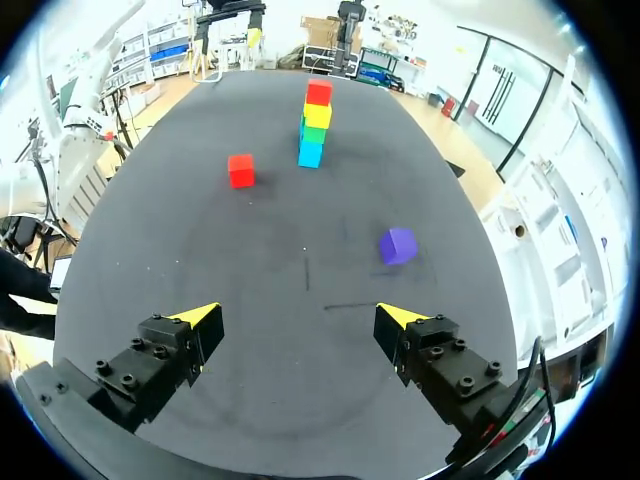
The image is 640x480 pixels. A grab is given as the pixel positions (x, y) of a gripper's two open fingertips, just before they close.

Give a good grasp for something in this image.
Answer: [[392, 225], [405, 275]]

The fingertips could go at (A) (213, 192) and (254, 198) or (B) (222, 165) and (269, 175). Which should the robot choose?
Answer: B

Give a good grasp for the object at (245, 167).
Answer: [[222, 177], [261, 174]]

